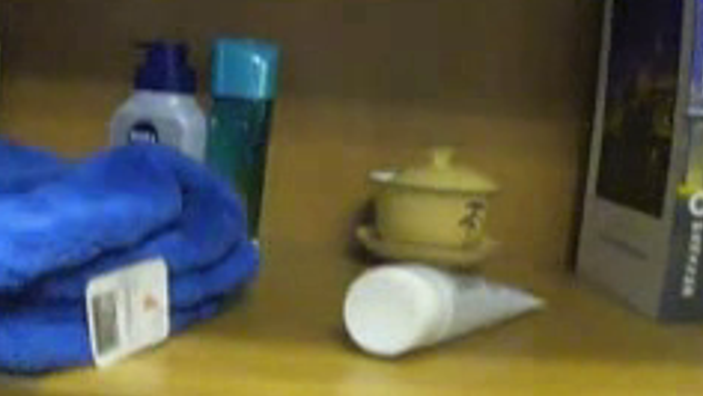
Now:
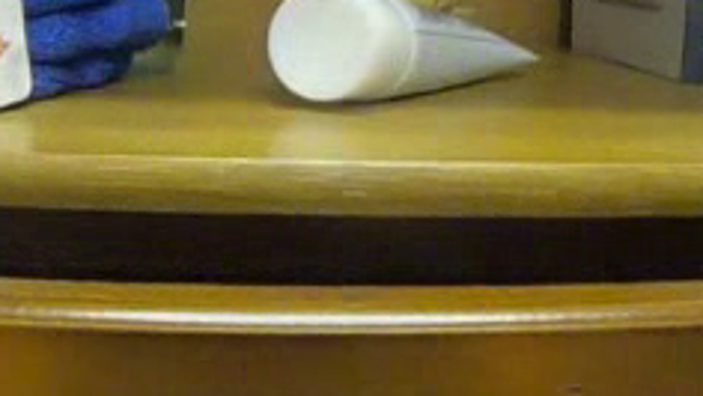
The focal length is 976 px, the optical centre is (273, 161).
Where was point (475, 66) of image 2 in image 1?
[496, 315]
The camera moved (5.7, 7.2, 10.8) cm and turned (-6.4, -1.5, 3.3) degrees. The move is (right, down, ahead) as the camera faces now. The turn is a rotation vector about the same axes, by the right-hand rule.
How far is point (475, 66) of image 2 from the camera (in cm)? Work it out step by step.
Match in image 1: (496, 315)
Lens distortion: too large to triangulate
Depth: about 36.9 cm
